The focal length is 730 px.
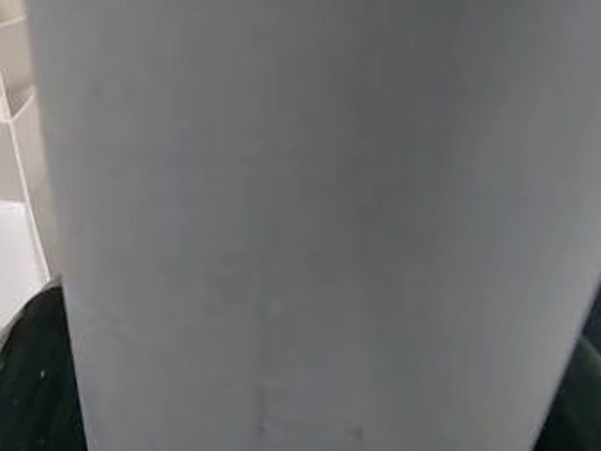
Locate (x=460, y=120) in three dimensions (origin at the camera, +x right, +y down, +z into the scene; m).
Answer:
(0.010, -0.007, 0.049)

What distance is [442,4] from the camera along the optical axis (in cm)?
4.4

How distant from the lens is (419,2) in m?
0.044

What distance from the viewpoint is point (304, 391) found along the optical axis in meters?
0.052

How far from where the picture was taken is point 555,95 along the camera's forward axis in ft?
0.166

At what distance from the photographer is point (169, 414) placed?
5.3cm

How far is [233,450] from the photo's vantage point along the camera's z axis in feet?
0.173

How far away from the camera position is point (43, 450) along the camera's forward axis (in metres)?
0.056

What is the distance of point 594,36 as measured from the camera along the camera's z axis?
5.0cm

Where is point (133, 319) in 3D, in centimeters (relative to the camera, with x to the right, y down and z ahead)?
(-1.2, 0.7, 5.1)

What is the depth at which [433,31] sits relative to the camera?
4.5 centimetres
